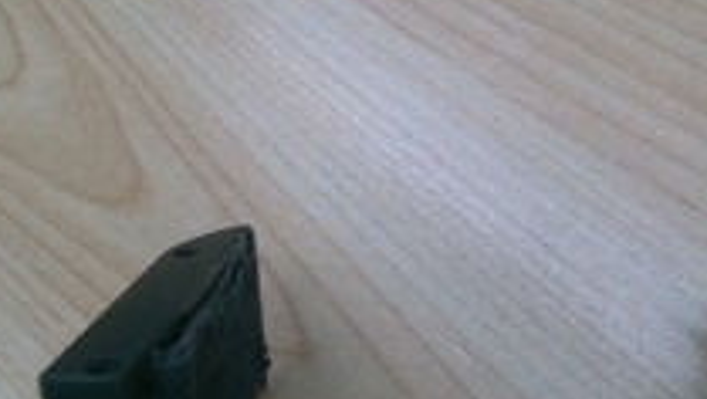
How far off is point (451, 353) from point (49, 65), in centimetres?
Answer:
Around 9.3 cm, point to point.
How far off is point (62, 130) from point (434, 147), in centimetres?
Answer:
Around 6.5 cm, point to point.
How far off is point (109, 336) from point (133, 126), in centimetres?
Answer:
Around 7.3 cm, point to point.
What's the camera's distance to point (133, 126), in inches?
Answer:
Looks like 5.3 in.
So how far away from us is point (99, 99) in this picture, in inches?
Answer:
Approximately 5.5 in.
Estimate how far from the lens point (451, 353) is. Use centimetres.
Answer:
10.5 cm, roughly.
